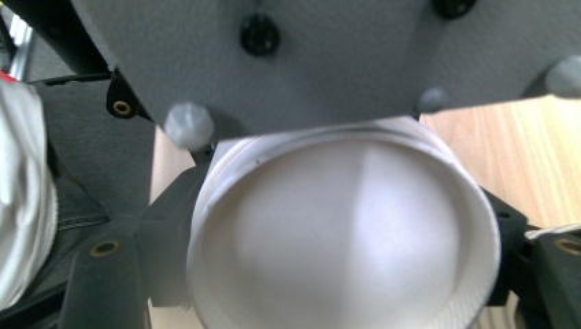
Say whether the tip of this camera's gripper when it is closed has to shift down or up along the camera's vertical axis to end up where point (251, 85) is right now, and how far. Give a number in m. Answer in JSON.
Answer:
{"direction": "up", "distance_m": 0.020}

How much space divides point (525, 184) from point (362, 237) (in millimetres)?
220

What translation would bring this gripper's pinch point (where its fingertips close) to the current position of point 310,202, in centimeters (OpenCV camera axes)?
(-0.4, 0.2, -4.3)

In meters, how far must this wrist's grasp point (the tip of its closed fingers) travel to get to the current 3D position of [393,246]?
0.045

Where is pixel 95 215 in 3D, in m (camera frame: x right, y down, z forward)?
(-0.219, 0.058, 0.333)

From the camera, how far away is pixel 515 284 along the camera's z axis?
2.82 inches

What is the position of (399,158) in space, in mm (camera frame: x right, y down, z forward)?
(24, -1, 65)

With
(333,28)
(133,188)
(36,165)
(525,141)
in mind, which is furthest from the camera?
(133,188)

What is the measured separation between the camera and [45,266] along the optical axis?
0.290 metres

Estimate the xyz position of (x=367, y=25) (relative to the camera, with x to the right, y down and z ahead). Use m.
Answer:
(0.012, -0.021, 0.044)

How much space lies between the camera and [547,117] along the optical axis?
0.782 ft

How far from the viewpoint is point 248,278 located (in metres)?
0.075

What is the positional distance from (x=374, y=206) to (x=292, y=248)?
22 mm

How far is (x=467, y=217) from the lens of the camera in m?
0.069

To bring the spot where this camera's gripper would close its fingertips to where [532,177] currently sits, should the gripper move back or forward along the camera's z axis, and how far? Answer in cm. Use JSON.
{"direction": "forward", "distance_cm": 11.1}

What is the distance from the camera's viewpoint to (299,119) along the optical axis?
2.16 inches

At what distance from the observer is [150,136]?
33.6cm

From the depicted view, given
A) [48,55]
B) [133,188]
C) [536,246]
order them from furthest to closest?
[48,55], [133,188], [536,246]

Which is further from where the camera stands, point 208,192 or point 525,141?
point 525,141

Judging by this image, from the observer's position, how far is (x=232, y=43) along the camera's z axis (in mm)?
44

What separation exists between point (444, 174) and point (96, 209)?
1.230 feet

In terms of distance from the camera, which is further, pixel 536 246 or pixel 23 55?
pixel 23 55

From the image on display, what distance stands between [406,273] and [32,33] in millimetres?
1576

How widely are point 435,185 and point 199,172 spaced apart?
0.064 m

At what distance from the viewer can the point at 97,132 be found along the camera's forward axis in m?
0.328

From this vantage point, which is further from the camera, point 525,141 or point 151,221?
point 525,141

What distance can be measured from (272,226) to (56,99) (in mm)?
381
